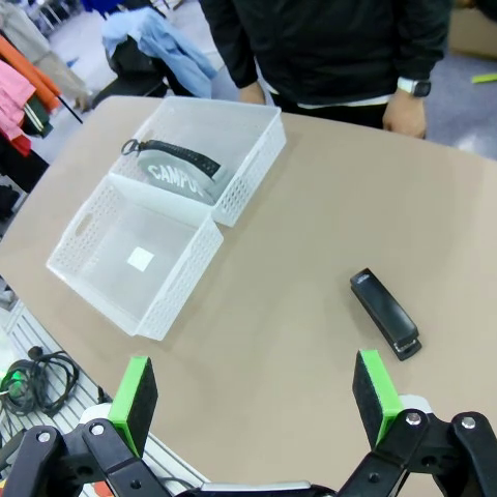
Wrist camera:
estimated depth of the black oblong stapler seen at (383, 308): 0.409 m
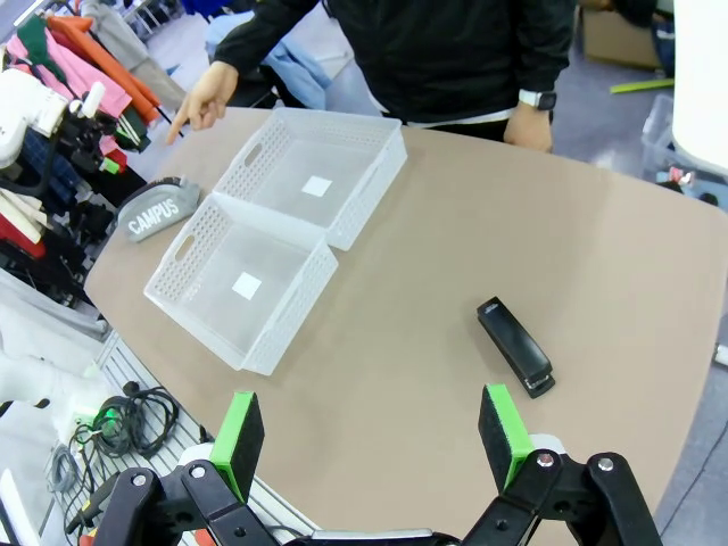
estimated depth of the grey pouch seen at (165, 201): 0.789 m
